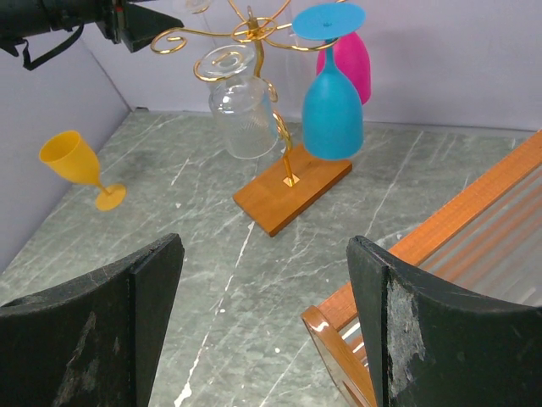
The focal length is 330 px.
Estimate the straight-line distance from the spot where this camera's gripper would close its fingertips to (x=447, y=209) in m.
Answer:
0.161

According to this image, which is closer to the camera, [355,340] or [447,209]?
[355,340]

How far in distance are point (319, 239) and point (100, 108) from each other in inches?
27.81

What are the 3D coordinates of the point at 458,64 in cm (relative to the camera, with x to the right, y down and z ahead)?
(31.9, -23.9, 58.0)

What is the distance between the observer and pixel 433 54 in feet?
1.903

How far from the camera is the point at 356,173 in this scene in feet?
2.130

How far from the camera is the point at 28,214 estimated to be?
2.458ft

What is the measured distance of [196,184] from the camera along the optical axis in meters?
0.725

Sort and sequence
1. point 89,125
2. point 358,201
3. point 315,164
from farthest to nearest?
point 89,125, point 315,164, point 358,201

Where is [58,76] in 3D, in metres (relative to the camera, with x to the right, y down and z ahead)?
(-0.516, -0.292, 0.774)

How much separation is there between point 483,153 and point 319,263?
0.370 metres

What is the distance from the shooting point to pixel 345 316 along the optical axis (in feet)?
0.706

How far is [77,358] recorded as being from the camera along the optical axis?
0.068m

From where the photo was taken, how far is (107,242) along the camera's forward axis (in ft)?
2.242

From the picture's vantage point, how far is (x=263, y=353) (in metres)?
0.492

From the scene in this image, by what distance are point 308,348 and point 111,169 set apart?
0.636m

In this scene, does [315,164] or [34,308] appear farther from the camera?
[315,164]

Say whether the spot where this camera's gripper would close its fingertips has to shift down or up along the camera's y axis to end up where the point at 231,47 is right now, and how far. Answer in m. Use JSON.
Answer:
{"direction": "up", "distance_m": 0.177}

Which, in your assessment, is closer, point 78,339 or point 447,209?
point 78,339

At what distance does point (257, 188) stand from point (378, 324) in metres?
0.555

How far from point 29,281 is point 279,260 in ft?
1.706

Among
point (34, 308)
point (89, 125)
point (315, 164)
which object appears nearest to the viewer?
point (34, 308)

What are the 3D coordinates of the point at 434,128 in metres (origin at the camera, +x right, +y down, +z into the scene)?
(0.319, -0.148, 0.675)

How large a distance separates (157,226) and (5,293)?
1.082ft

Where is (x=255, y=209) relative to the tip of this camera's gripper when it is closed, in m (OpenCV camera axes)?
(-0.038, -0.002, 0.478)

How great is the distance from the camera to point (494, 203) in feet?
0.808

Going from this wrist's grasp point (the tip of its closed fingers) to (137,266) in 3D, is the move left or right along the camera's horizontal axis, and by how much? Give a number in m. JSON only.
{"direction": "left", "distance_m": 0.040}
